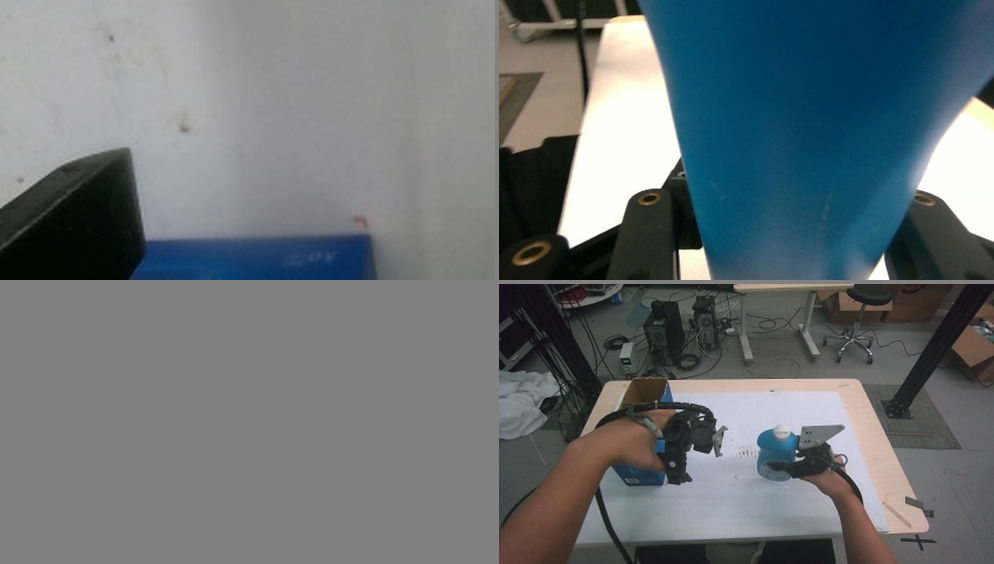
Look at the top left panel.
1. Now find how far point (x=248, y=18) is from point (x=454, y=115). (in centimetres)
13.7 cm
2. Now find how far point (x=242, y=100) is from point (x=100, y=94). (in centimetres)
10.3 cm
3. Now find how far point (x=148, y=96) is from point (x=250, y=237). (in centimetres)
12.0 cm
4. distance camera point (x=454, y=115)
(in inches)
10.3 in
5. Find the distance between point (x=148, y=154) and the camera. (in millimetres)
346 mm
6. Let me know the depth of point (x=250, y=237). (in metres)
0.338 m
